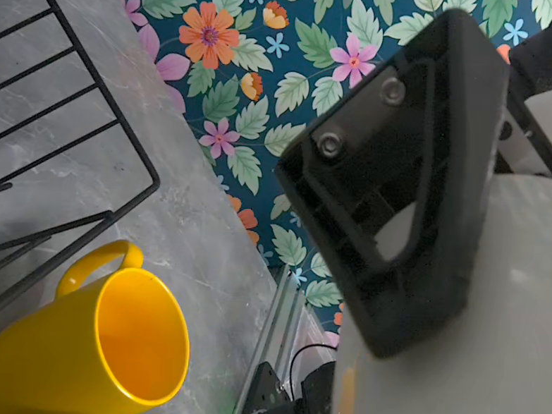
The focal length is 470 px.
Does the camera see the surface at [503, 13] from a shorter distance than the surface at [139, 305]? no
What is the direct line distance between the surface at [60, 185] and the surface at [260, 160] (centimeters)? 36.5 centimetres
Depth reading at the surface at [60, 185] (centimeters)? 44.3 centimetres
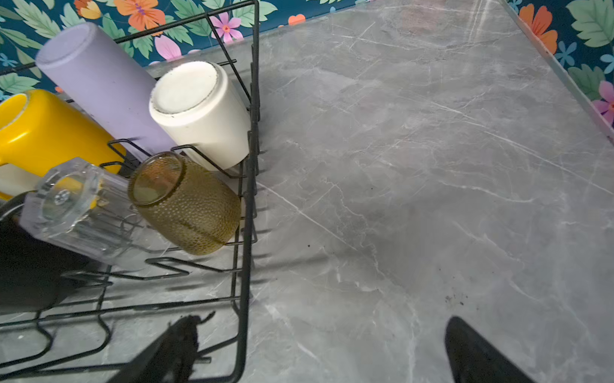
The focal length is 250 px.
Does the camera see the surface at [359, 84] from a shorter distance than the surface at [187, 103]? no
What is the direct line distance between the surface at [137, 335] and the surface at [359, 84] (centimeters)? 37.9 centimetres
Depth reading at the surface at [458, 239] (centimeters)? 23.3 centimetres
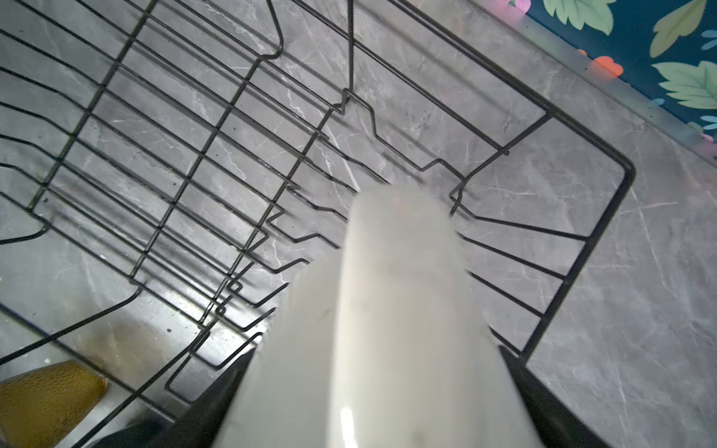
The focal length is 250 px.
What is the direct line distance between the surface at [104, 65] and the surface at [110, 90] (centimeters)? 2.4 centimetres
Depth reading at the surface at [641, 267] (centimeters)? 27.0 centimetres
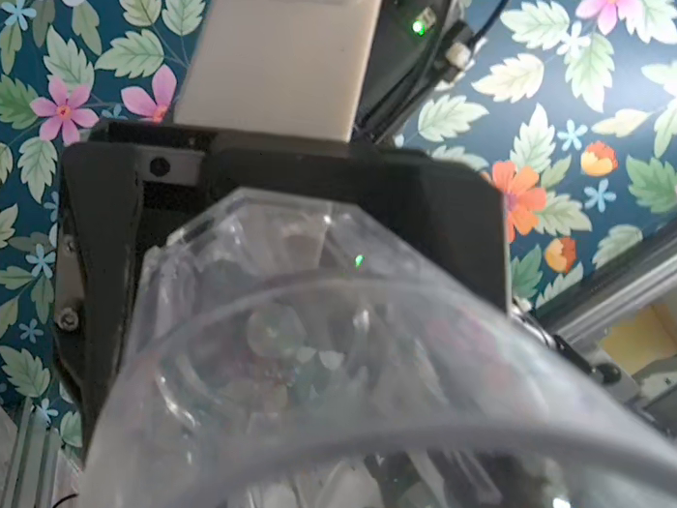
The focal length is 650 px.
What is the direct line distance between the surface at [534, 126] and the surface at [104, 479] (centimeters)? 81.3 centimetres
Depth reading at the surface at [130, 205] (centimeters)? 15.4 centimetres
